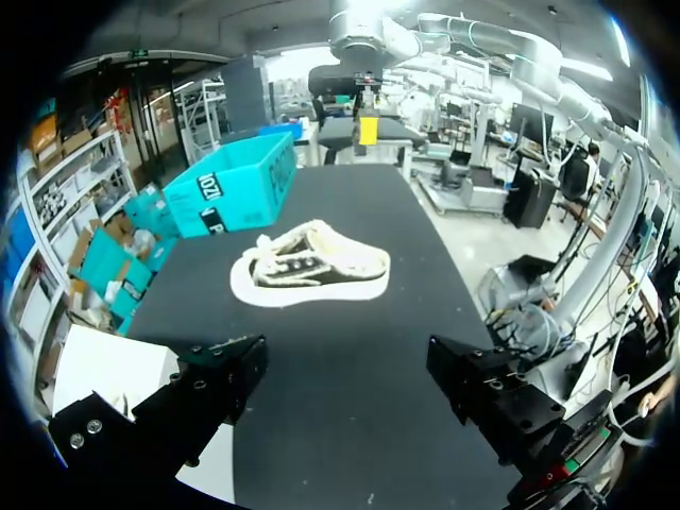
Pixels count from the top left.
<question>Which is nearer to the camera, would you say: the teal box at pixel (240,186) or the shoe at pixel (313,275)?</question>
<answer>the shoe</answer>
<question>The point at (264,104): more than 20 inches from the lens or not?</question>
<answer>yes</answer>
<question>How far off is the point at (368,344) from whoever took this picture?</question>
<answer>0.293 meters</answer>
